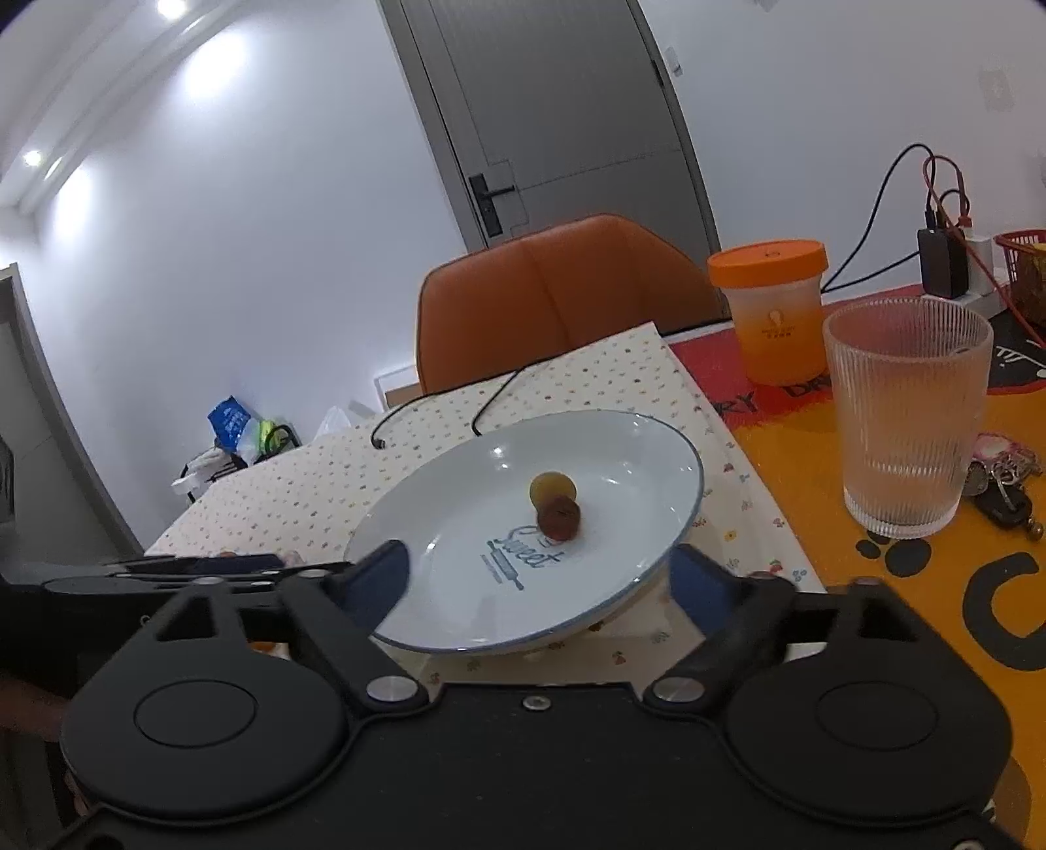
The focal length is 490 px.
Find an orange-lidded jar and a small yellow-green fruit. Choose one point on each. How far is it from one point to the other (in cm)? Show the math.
Orange-lidded jar: at (775, 311), depth: about 33.6 cm
Small yellow-green fruit: at (553, 488), depth: about 27.7 cm
Offset in the image plane: about 21.4 cm
Depth offset = 33.6 - 27.7 = 5.9 cm
Straight-line distance = sqrt(offset in the image plane^2 + depth offset^2) = sqrt(21.4^2 + 5.9^2) = 22.2 cm
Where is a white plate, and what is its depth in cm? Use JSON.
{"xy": [654, 458], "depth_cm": 27.9}
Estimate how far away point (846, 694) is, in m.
0.05
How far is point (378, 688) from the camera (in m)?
0.06
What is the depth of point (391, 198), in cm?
158.2
